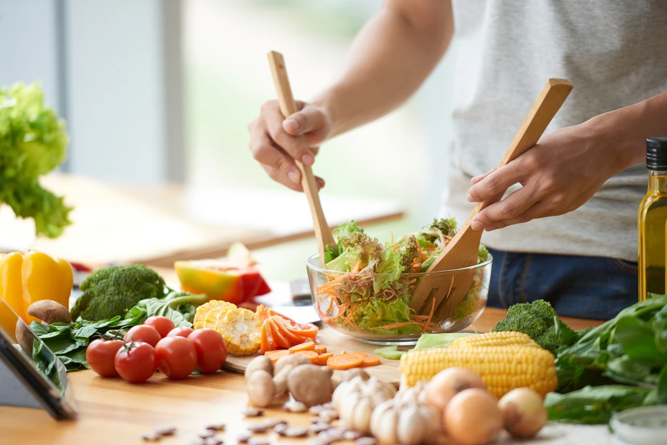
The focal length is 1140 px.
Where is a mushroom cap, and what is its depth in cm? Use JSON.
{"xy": [310, 384], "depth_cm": 112.6}
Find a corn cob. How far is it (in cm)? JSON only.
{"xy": [487, 366], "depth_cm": 109.7}
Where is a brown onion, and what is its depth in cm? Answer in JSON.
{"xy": [523, 412], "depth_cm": 102.5}
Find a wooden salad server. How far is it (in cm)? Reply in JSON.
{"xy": [470, 237], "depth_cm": 130.5}
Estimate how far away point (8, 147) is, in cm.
177.6
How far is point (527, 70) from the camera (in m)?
1.592
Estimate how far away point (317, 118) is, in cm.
155.0
